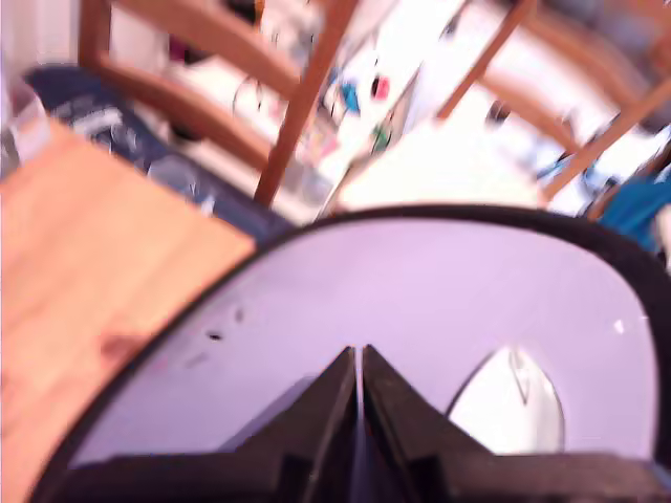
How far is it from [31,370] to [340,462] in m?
0.38

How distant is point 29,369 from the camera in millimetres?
379

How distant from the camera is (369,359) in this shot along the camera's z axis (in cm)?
12.0

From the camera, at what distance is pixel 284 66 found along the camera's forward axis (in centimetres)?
61.9

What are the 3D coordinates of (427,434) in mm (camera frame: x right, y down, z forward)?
(15, 33, 84)

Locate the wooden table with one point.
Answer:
[93, 303]

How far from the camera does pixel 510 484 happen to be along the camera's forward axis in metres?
0.05

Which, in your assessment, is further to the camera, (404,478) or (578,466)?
(404,478)

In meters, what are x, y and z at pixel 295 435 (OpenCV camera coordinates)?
(-0.008, 0.033, 0.085)

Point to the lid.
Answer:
[420, 279]

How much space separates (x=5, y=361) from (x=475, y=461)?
0.43 meters

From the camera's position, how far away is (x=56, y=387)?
0.38 meters

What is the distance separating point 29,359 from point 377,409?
1.275 feet

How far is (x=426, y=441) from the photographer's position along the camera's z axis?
82mm

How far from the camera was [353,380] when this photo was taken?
0.11 m

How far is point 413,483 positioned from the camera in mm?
70

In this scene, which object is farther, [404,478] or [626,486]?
[404,478]
